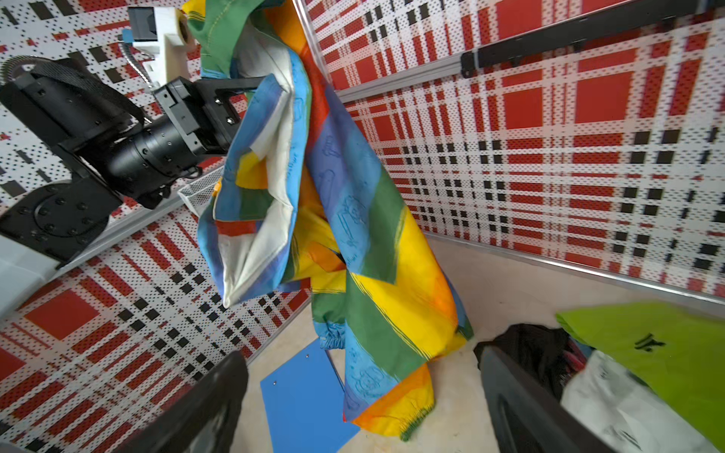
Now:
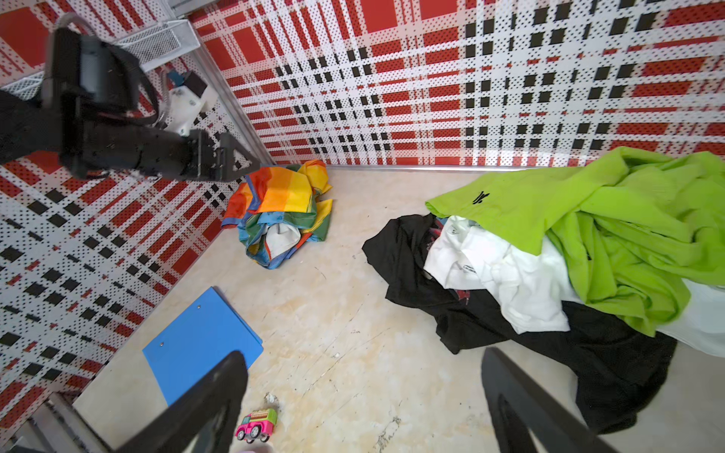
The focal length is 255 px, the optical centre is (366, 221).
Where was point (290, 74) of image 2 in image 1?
[415, 153]
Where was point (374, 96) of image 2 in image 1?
[500, 183]
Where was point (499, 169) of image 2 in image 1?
[664, 289]
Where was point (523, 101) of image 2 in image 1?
[717, 219]
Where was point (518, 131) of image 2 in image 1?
[702, 251]
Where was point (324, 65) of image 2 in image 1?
[451, 150]
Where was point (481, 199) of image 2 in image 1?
[649, 346]
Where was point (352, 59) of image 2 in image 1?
[483, 148]
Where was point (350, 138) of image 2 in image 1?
[463, 214]
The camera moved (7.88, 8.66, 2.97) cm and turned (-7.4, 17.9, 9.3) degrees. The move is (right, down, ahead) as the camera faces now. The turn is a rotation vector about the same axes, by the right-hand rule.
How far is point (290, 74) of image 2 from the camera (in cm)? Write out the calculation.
In image 1: (415, 153)
Lens distortion: small, but non-square pixels can throw off triangulation
Depth ≈ 67.3 cm
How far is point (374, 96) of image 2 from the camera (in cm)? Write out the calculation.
In image 1: (500, 183)
Lens distortion: small, but non-square pixels can throw off triangulation
Depth ≈ 64.1 cm
